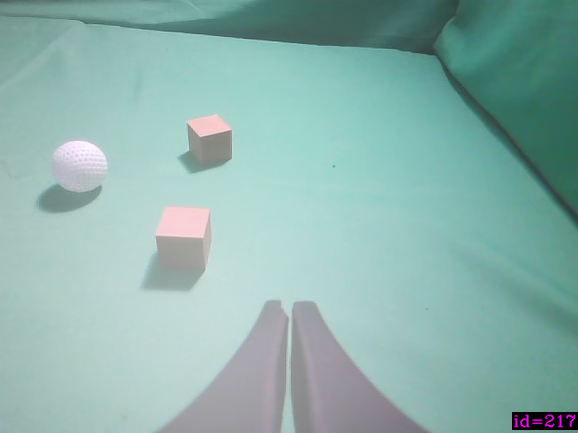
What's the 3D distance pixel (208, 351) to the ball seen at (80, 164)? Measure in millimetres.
178 millimeters

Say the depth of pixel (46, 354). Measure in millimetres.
236 millimeters

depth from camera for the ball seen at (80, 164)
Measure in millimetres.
329 millimeters

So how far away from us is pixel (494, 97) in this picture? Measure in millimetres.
479 millimeters

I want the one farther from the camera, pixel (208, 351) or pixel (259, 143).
pixel (259, 143)

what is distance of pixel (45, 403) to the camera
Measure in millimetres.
216 millimeters

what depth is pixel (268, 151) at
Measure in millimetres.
407 millimeters

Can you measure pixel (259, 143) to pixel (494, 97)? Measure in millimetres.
262 millimeters

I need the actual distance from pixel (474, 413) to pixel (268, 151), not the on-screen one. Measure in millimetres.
264 millimeters

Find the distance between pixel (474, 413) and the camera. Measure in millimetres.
221 millimeters

